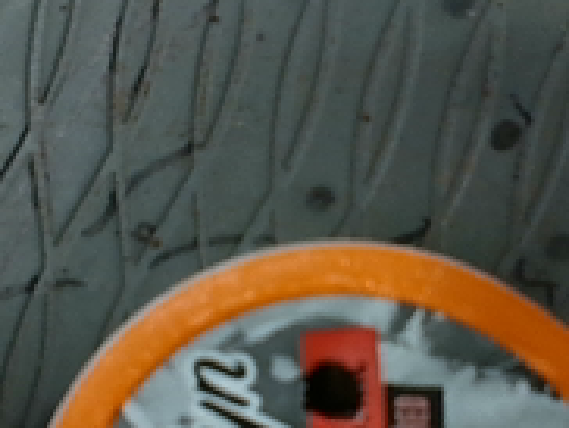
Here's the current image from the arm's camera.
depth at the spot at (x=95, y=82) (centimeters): 11.5
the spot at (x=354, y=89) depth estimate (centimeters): 11.5
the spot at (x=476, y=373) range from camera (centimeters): 7.4
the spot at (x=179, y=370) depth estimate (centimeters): 7.4
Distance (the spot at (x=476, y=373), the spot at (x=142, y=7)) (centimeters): 6.4
